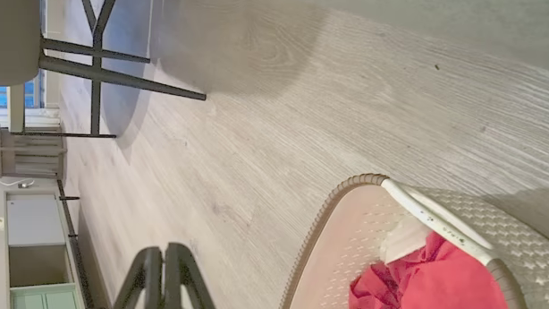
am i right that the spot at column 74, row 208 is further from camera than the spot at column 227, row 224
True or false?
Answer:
true
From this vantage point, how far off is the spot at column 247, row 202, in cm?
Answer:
93.5
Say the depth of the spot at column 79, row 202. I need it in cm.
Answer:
279.1
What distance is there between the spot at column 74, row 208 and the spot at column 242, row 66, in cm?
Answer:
246.1
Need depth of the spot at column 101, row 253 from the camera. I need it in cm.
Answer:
217.7
